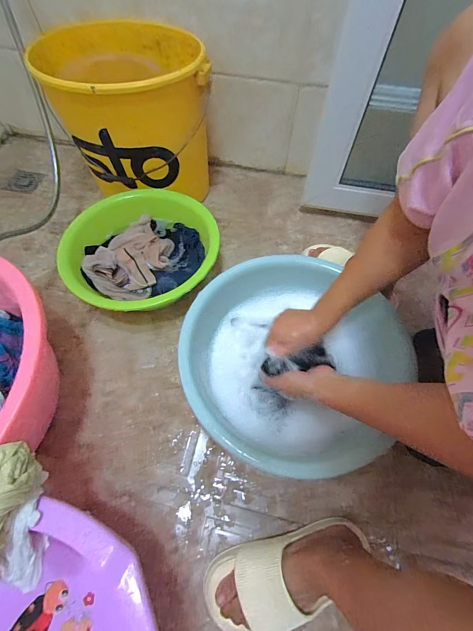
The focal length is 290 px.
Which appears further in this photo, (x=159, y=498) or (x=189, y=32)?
(x=189, y=32)

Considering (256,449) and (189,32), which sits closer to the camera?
(256,449)

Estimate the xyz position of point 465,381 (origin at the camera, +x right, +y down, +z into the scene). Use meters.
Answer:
(0.176, 0.051, 0.220)

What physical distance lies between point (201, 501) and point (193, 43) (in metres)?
0.90

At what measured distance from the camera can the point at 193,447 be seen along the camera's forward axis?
517 millimetres

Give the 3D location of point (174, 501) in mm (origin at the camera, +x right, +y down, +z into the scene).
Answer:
(-103, 309, 476)

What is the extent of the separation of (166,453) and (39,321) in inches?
12.00

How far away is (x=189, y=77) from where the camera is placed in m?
0.54

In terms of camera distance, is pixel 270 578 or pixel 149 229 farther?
pixel 149 229

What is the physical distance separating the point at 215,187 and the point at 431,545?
921 mm

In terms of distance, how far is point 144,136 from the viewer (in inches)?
23.44

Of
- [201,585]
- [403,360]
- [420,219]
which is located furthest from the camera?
[403,360]

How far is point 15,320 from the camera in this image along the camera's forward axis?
1.816ft

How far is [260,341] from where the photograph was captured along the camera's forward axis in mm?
586

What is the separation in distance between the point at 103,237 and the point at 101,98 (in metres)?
0.27

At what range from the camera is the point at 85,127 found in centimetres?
58.0

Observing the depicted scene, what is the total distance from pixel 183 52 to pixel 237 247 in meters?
0.44

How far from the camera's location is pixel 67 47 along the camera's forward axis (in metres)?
0.60

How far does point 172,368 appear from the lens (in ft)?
1.92

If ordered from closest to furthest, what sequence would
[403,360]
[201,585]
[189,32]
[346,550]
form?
1. [346,550]
2. [201,585]
3. [403,360]
4. [189,32]

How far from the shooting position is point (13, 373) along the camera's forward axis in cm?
51.9

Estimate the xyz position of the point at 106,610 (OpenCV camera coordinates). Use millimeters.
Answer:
(-185, 418, 405)

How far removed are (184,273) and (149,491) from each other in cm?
42.7
